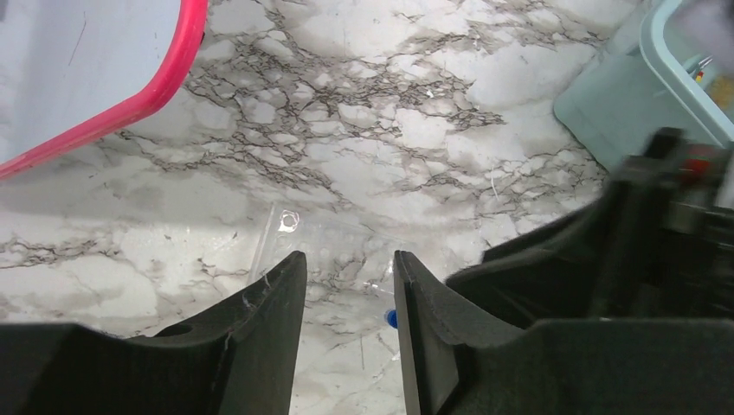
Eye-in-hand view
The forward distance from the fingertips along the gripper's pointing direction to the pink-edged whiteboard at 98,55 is 0.049m.
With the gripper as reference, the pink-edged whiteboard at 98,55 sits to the left.
